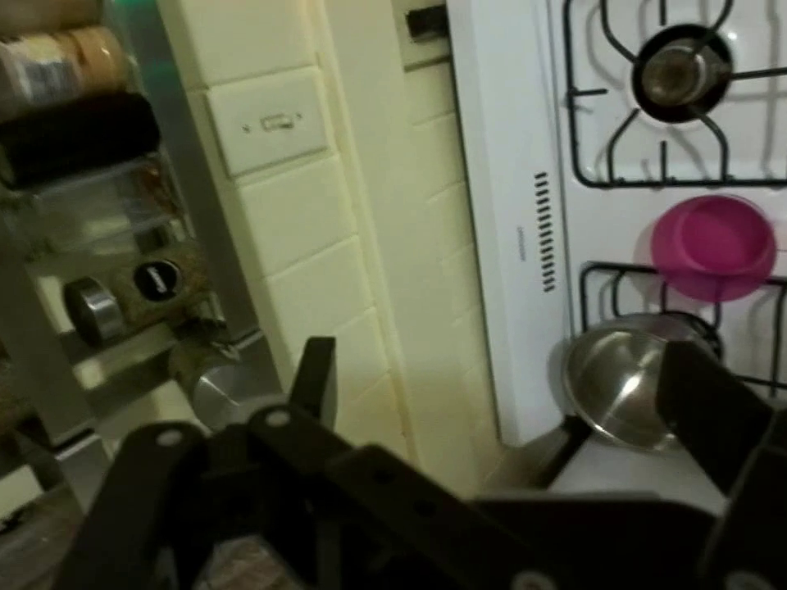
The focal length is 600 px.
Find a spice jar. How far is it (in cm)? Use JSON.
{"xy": [124, 300], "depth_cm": 37.1}
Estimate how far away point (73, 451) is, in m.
0.355
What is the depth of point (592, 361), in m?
0.754
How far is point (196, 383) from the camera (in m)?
0.427
